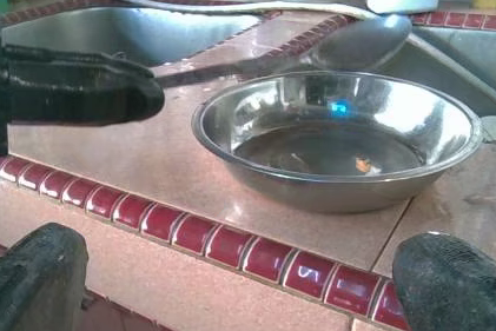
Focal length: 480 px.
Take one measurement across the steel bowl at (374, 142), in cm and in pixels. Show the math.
True span ≈ 13.2 cm
Edges: (200, 142), (481, 142)
Apparent span = 481 - 200 = 281 px
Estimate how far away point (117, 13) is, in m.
0.816
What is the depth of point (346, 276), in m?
0.195
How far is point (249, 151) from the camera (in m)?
0.281
